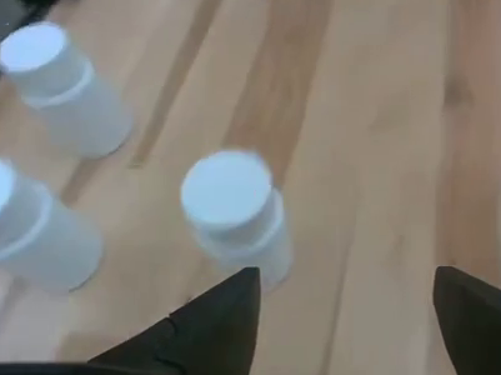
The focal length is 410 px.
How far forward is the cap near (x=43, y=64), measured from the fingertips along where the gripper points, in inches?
Approximately 4.6 in
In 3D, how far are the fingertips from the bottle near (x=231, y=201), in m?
Approximately 0.064 m
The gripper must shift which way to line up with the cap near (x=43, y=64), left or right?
Left
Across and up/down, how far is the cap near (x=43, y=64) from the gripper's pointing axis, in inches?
Left 5.6 in; up 2.1 in
